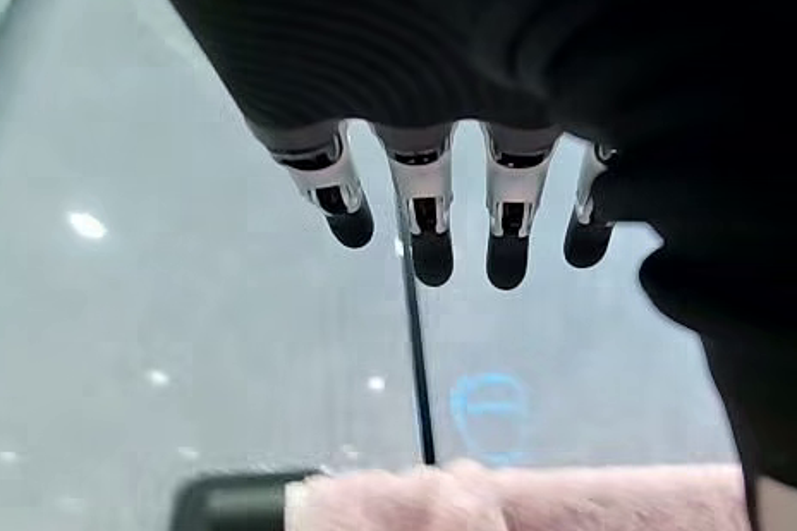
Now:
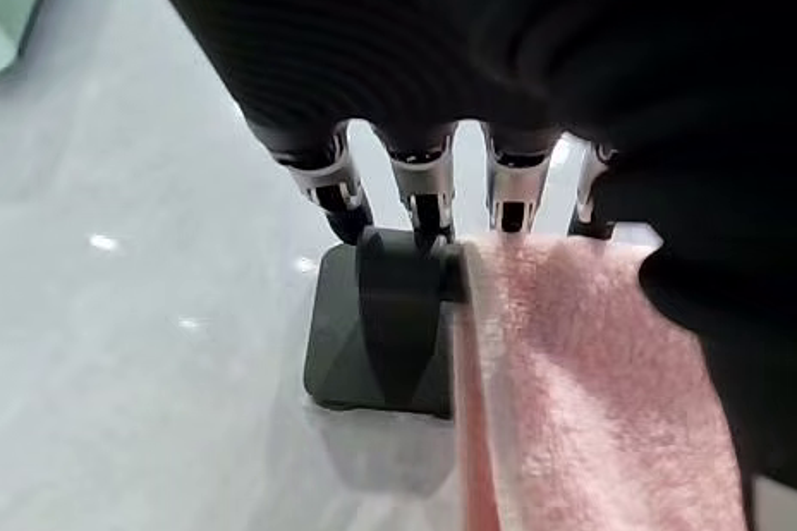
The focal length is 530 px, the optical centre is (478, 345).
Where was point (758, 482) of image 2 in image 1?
on the gripper
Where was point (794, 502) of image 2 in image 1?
on the gripper
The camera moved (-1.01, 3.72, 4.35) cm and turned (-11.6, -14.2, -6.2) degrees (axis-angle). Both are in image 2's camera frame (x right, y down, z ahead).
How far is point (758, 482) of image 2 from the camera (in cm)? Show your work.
Match in image 1: it moves with the camera, so can't triangulate
Estimated depth: about 6.6 cm
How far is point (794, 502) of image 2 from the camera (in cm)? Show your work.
Match in image 1: it moves with the camera, so can't triangulate
Estimated depth: about 6.2 cm
